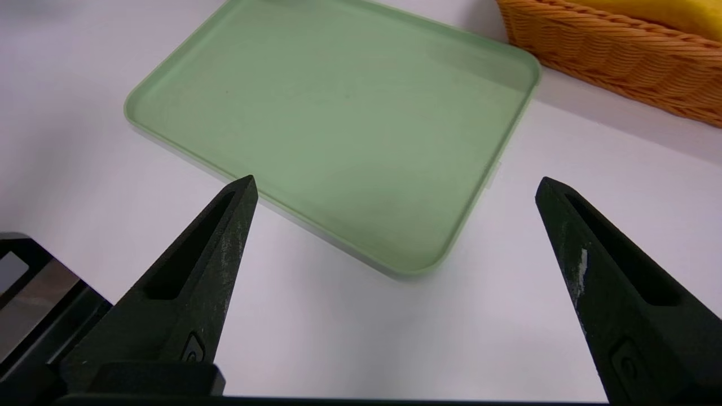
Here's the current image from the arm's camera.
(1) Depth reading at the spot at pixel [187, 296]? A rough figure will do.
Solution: 73 mm.
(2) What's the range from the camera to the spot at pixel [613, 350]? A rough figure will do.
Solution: 78 mm.
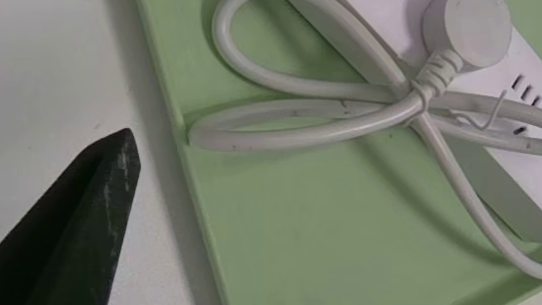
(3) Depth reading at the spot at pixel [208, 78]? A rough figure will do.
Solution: 226 mm.
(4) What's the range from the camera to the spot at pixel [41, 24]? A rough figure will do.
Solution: 207 mm.
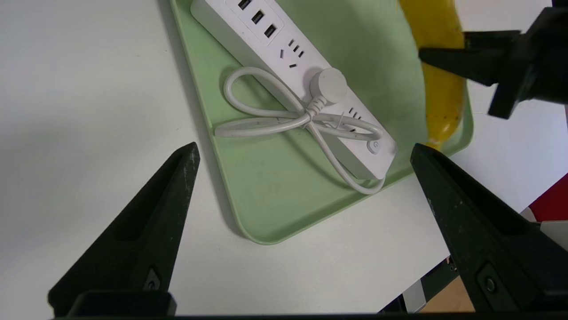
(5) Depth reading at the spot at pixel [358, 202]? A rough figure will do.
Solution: 304 mm.
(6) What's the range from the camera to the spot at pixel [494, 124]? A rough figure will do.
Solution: 469 mm.
